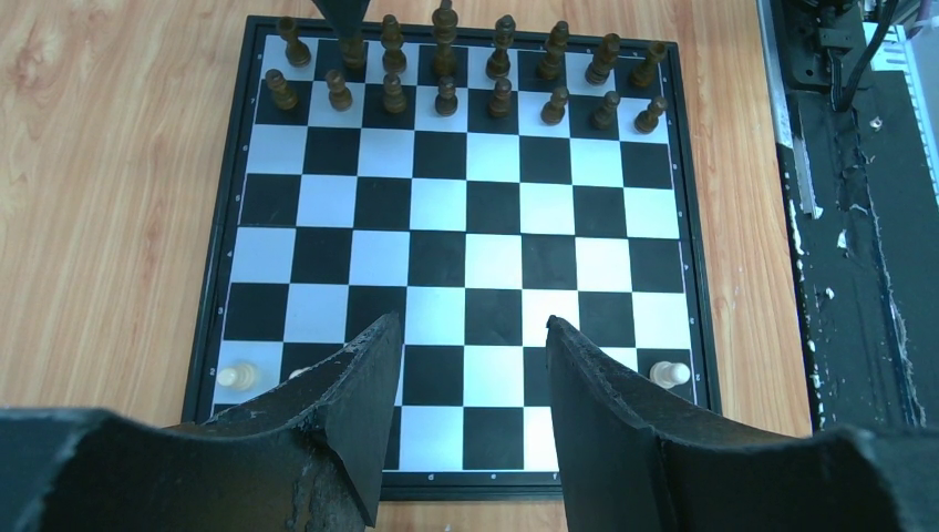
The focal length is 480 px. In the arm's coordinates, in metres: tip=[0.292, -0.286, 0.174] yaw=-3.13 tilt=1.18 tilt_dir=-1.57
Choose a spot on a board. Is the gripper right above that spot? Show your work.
Board: pixel (477, 222)
Spot straight below the gripper: (468, 368)
Offset right in the image ~ 0.005 m
Offset up in the image ~ 0.093 m
Image right, in the arm's axes = (cos(yaw), sin(yaw)) = (cos(-3.13), sin(-3.13)) = (-1.000, -0.012)
Image up, in the arm's axes = (-sin(yaw), cos(yaw)) = (0.012, -1.000)
Move = offset right * image right + offset up * image up = 0.005 * (-1.000, -0.012) + 0.093 * (0.012, -1.000) = (-0.004, -0.093) m
Target = tip + move = (0.292, -0.286) + (-0.004, -0.093) = (0.288, -0.379) m
Distance to move = sqrt((-0.004)**2 + (-0.093)**2) = 0.093 m
Lined up (within 0.02 m)? 0.093 >= 0.02, so no
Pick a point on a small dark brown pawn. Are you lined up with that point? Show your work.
Small dark brown pawn: pixel (285, 99)
Spot straight below the gripper: (468, 368)
Offset right in the image ~ -0.123 m
Offset up in the image ~ 0.172 m
Image right, in the arm's axes = (cos(yaw), sin(yaw)) = (cos(-3.13), sin(-3.13)) = (-1.000, -0.012)
Image up, in the arm's axes = (-sin(yaw), cos(yaw)) = (0.012, -1.000)
Move = offset right * image right + offset up * image up = -0.123 * (-1.000, -0.012) + 0.172 * (0.012, -1.000) = (0.125, -0.171) m
Target = tip + move = (0.292, -0.286) + (0.125, -0.171) = (0.417, -0.457) m
Distance to move = sqrt(0.125**2 + (-0.171)**2) = 0.212 m
Lined up (within 0.02 m)? 0.212 >= 0.02, so no
